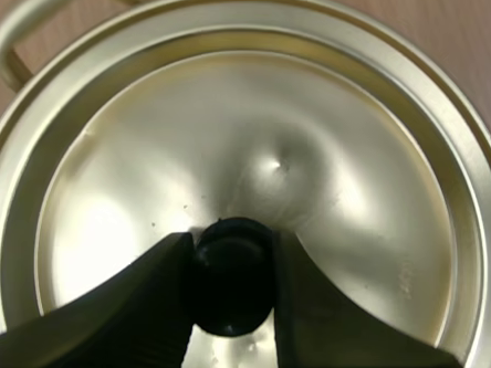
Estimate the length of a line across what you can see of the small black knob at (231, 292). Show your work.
True size: about 3.2 cm
Edges: (231, 219), (231, 336)
Apparent size = 336 - 219 = 117 px
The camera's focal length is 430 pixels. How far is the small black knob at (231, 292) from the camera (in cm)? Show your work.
Distance = focal length * true size / apparent size = 430 * 3.2 / 117 = 11.8 cm
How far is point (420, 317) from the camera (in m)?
0.14
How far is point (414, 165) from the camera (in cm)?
14.0
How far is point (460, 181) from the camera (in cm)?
13.4
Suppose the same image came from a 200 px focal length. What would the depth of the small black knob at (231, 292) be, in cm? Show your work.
Distance = focal length * true size / apparent size = 200 * 3.2 / 117 = 5.5 cm
